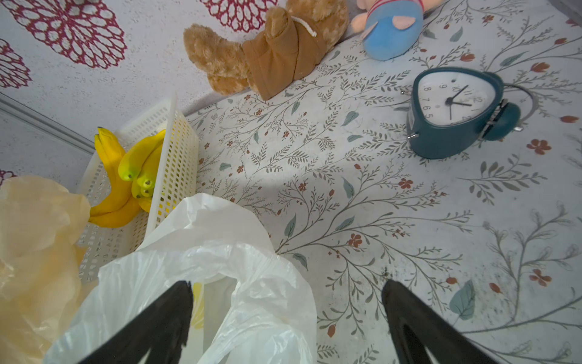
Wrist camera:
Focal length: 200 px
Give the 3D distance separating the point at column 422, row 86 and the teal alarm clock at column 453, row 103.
About 0.039 metres.

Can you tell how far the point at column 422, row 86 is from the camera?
About 0.239 metres.

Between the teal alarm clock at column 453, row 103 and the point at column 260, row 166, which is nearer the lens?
The teal alarm clock at column 453, row 103.

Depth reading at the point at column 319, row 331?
About 0.224 metres.

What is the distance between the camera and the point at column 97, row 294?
About 0.117 metres.

